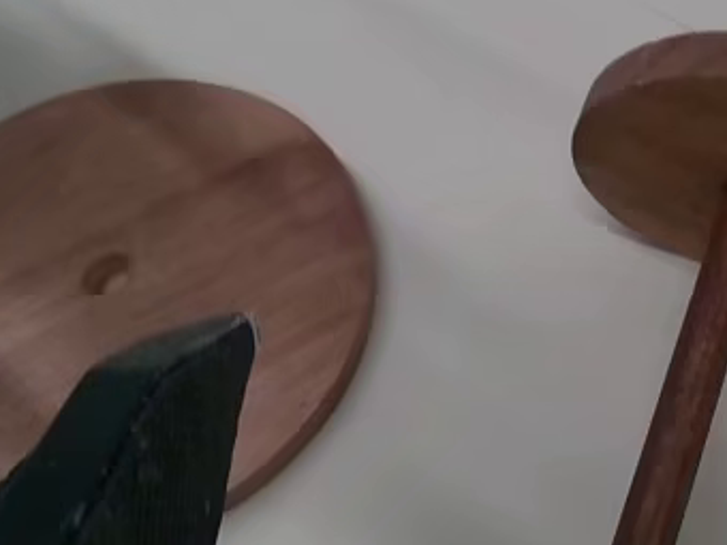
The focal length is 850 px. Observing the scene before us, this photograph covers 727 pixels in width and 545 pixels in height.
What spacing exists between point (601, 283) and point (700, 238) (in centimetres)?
3.0

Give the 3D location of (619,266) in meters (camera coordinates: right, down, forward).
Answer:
(0.074, -0.002, 0.236)

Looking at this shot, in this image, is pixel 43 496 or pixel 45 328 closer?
pixel 43 496

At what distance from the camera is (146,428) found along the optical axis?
0.236 feet

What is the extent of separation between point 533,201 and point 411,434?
3.20 inches

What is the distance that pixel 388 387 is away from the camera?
0.228 meters

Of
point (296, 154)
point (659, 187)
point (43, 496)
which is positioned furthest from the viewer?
point (296, 154)

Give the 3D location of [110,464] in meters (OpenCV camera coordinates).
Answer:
(-0.019, 0.015, 0.067)

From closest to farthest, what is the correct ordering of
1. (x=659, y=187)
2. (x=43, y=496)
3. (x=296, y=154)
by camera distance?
(x=43, y=496), (x=659, y=187), (x=296, y=154)

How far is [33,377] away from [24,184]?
0.064 m

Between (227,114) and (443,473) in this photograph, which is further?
(227,114)

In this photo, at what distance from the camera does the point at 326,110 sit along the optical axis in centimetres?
28.0

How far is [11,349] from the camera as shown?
0.234 meters

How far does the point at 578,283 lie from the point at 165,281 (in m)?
0.115

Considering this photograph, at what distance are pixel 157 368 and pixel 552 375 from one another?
160 mm

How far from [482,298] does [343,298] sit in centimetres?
4.0

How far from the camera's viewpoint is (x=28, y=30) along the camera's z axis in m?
0.313

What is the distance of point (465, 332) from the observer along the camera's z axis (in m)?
0.233

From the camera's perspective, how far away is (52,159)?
265mm

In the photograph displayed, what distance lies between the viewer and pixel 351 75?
0.941 feet

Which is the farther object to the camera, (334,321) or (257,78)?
(257,78)

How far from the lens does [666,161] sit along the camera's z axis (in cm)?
19.7

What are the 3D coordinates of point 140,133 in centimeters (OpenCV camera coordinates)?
(-6.8, -4.3, 26.7)
